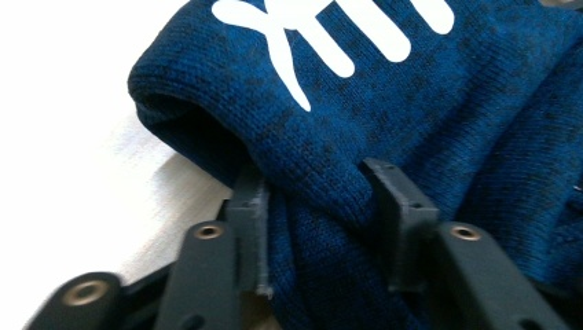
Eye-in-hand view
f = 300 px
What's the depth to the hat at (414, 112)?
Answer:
About 4.7 in
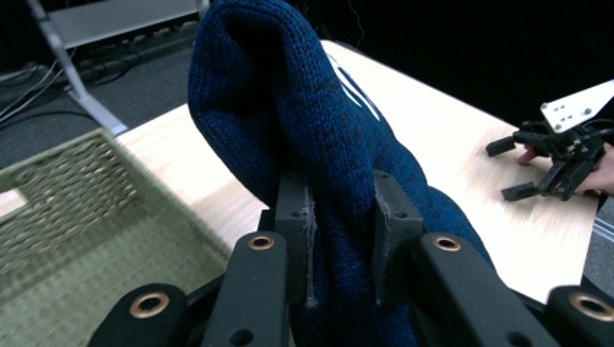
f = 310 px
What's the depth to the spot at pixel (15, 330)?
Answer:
About 11.2 in
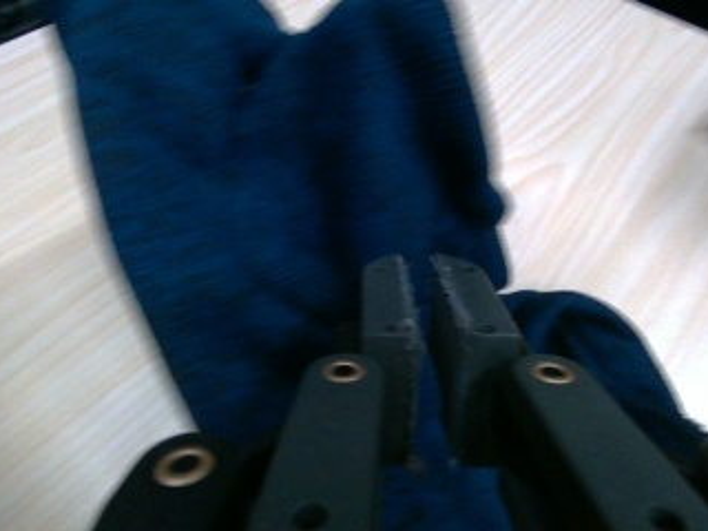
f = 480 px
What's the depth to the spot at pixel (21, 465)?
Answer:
About 8.0 in
